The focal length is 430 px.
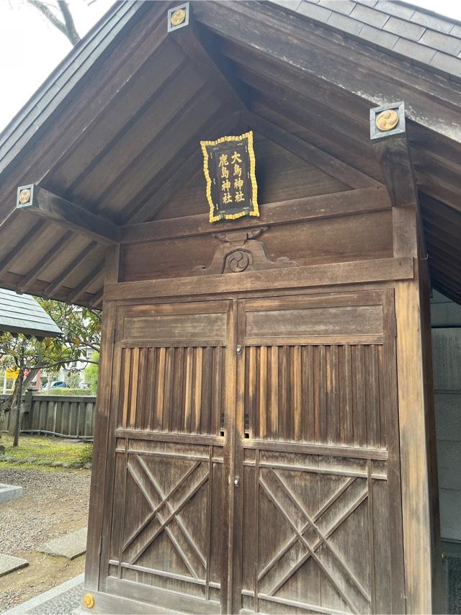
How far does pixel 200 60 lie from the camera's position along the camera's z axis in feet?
10.6

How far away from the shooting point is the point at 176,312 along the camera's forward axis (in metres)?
3.91

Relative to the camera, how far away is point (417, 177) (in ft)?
10.2

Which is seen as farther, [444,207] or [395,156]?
[444,207]

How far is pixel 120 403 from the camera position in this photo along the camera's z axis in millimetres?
4031

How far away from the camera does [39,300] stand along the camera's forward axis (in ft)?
39.8

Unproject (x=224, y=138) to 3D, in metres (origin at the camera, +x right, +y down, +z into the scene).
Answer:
(-0.05, -1.44, 3.62)

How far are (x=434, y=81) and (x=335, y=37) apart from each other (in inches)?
26.3

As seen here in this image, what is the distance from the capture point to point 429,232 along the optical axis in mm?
4035

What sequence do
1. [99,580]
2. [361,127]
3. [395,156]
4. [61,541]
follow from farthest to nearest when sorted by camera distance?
[61,541] > [99,580] > [361,127] > [395,156]

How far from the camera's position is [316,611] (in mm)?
3041

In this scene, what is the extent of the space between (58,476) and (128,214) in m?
7.64

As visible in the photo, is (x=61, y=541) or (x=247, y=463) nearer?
(x=247, y=463)

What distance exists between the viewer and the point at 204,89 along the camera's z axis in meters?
3.61

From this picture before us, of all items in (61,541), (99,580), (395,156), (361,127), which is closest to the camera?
(395,156)

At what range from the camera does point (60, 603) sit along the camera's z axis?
4.04m

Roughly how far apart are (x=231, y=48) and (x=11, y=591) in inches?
222

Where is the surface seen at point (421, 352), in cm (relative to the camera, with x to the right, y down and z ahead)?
(134, 32, 299)

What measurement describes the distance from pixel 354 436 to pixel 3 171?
3.46 m

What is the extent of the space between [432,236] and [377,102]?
6.54 feet

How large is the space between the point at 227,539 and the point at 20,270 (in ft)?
11.0

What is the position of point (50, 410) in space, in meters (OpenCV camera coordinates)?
(-6.10, 3.47, 14.41)

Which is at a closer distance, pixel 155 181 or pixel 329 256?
pixel 329 256
